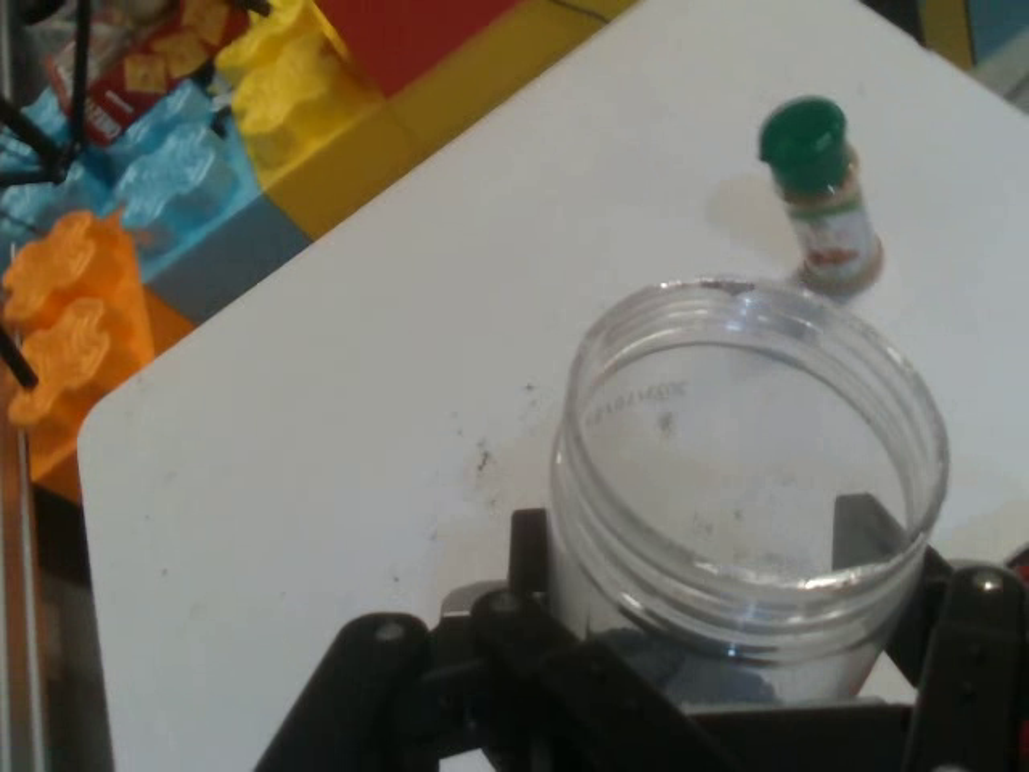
* **the green-capped spice bottle located at (824, 197) breadth (centimeters):** 3.1
